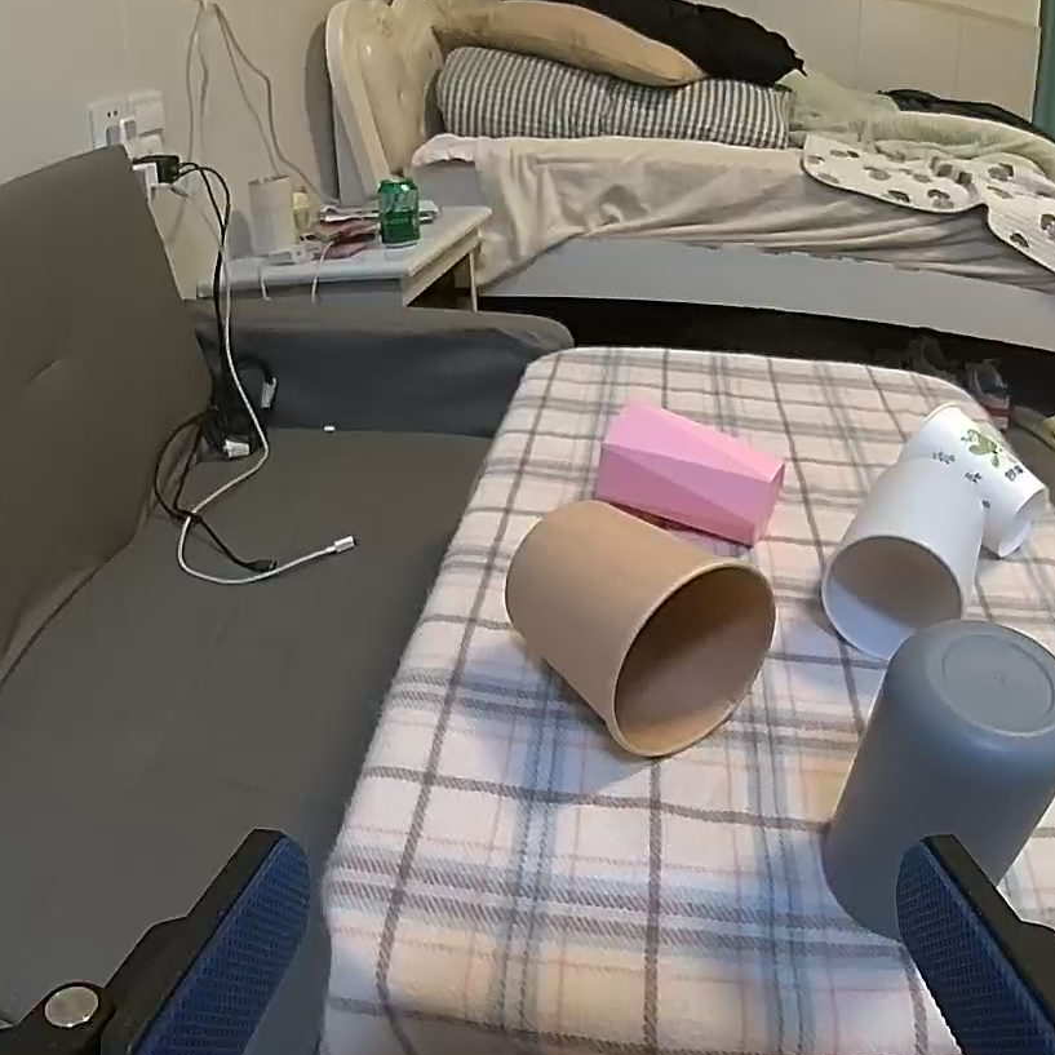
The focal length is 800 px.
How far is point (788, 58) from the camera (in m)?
1.584
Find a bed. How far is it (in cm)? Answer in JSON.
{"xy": [825, 216], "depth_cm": 144.8}
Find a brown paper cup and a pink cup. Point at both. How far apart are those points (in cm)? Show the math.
Brown paper cup: pixel (643, 619), depth ≈ 28.0 cm
Pink cup: pixel (692, 471), depth ≈ 43.0 cm
Difference in the image plane ≈ 8.9 cm
Depth difference = 43.0 - 28.0 = 15.0 cm
Distance = sqrt(difference in the image plane^2 + depth difference^2) = sqrt(8.9^2 + 15.0^2) = 17.4 cm
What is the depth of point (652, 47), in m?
1.461
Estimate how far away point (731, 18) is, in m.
1.520
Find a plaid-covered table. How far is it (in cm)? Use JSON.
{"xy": [630, 901], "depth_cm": 27.5}
